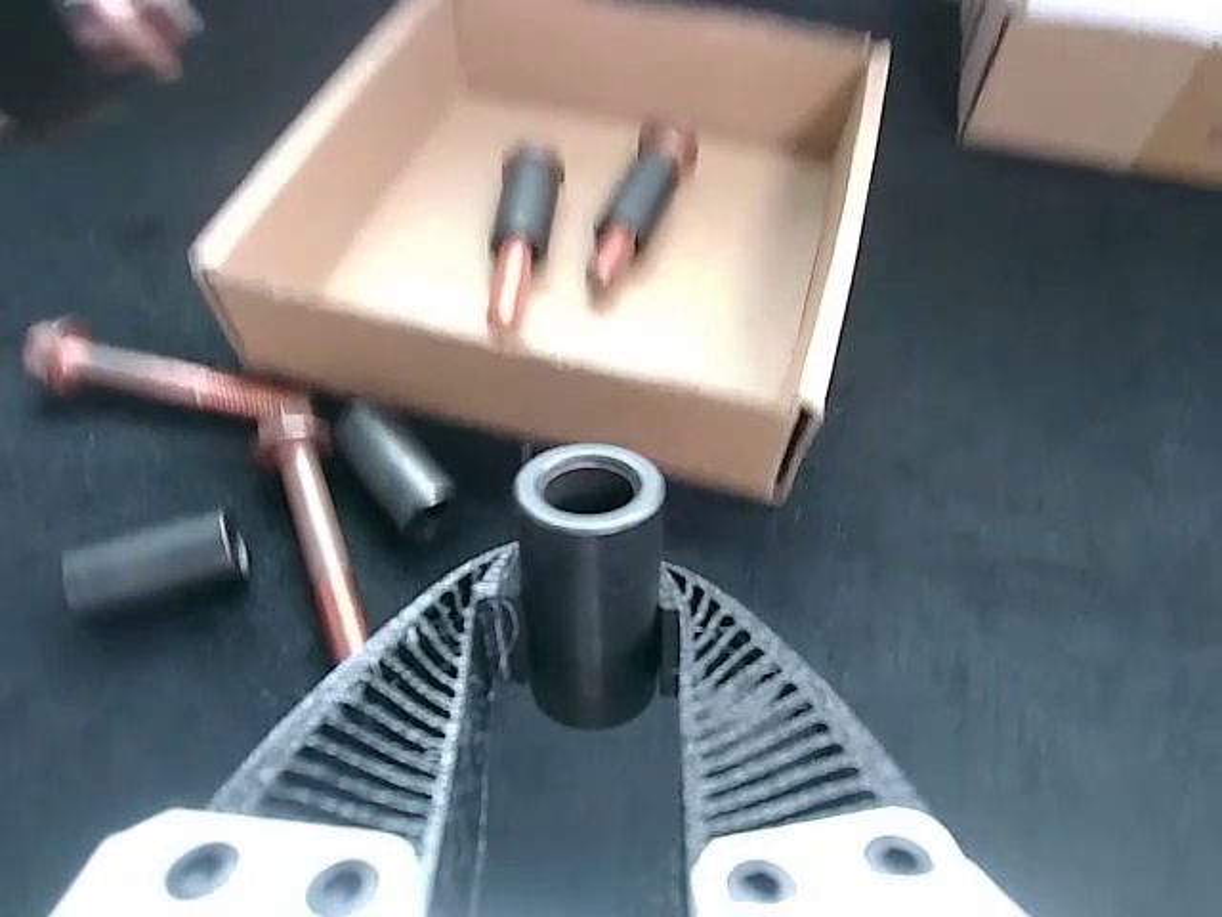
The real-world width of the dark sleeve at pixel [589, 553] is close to 0.019 meters.
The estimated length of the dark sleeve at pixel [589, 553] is 0.041 meters.
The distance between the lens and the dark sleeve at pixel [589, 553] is 0.106 meters.
